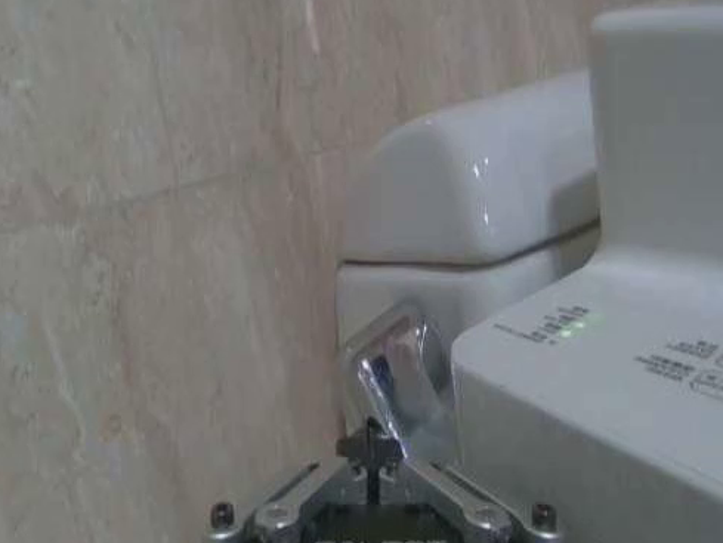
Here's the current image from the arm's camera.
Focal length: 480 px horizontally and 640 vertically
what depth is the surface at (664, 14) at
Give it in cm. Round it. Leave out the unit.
18
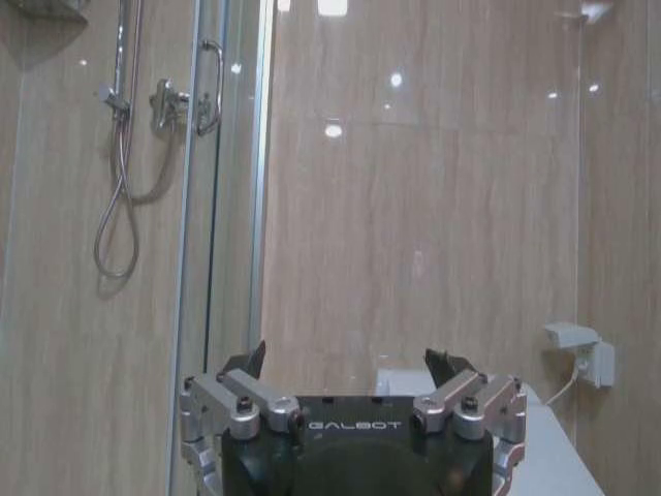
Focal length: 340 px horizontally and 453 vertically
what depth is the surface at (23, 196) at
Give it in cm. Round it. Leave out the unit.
113
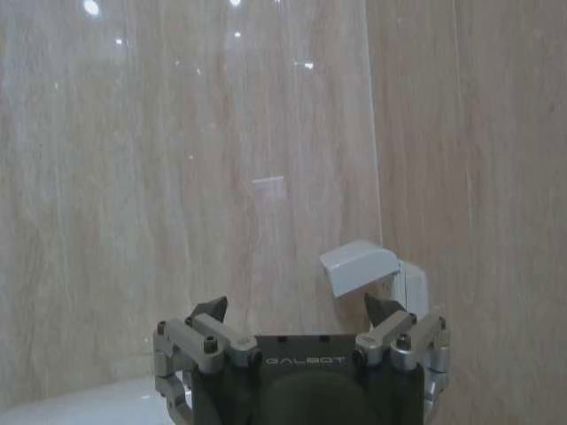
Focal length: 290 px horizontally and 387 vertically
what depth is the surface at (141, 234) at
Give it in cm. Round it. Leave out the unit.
54
